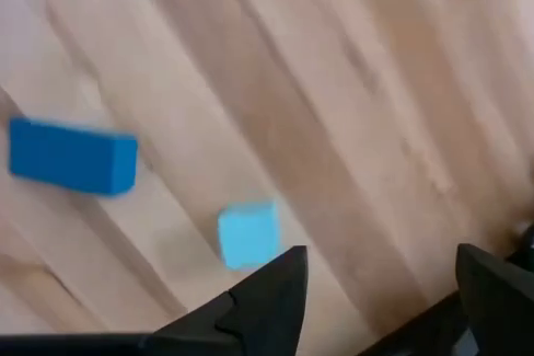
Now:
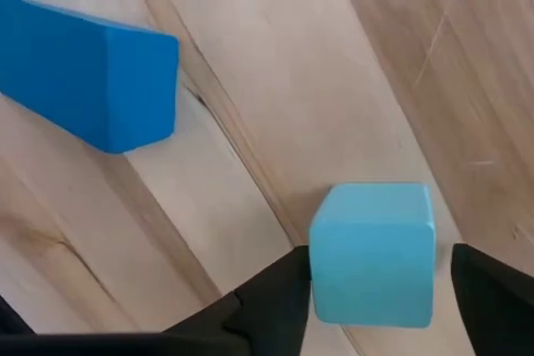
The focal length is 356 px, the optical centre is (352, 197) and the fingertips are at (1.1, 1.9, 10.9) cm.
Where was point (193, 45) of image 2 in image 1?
[146, 140]
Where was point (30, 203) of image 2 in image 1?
[18, 243]
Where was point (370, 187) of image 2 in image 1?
[246, 203]
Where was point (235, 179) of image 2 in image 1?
[170, 208]
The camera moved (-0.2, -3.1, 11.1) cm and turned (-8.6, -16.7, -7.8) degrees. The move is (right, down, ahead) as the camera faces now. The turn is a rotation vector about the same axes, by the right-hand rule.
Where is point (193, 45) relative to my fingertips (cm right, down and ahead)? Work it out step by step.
In image 1: (146, 140)
Lens distortion: small
With the camera's turn undone = (146, 140) rotated by (8.6, 16.7, 7.8) degrees = (274, 74)
Parallax in x = 274 − 193 = 81 px
Pixels from centre = 274 − 352 = -78 px
Depth = (focal length × move right − pixels from centre × move ahead) / parallax = (356 × (-0.2) − (-78) × 11.1) / 81 = (-71.2 − (-865.8)) / 81 = 794.6 / 81 = 9.8 cm
Right of the camera = (x − centre x) × depth / focal length = (193 − 352) × 9.8 / 356 = -4.4 cm
Down from the camera = (y − centre y) × depth / focal length = (45 − 197) × 9.8 / 356 = -4.2 cm
Offset = (right, down, depth) − fingertips = (-4.4, -4.2, 9.8) − (1.1, 1.9, 10.9) = (-5.5, -6.1, -1.1) cm
Between the fingers? no
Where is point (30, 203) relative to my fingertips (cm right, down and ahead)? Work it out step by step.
In image 1: (18, 243)
Lens distortion: small
With the camera's turn undone = (18, 243) rotated by (8.6, 16.7, 7.8) degrees = (175, 155)
Parallax in x = 175 − 30 = 145 px
Pixels from centre = 175 − 352 = -177 px
Depth = (focal length × move right − pixels from centre × move ahead) / parallax = (356 × (-0.2) − (-177) × 11.1) / 145 = (-71.2 − (-1964.7)) / 145 = 1893.5 / 145 = 13.1 cm
Right of the camera ≈ -12.1 cm
Down from the camera ≈ 0.2 cm
Offset = (right, down, depth) − fingertips = (-12.1, 0.2, 13.1) − (1.1, 1.9, 10.9) = (-13.2, -1.7, 2.2) cm
Between the fingers? no
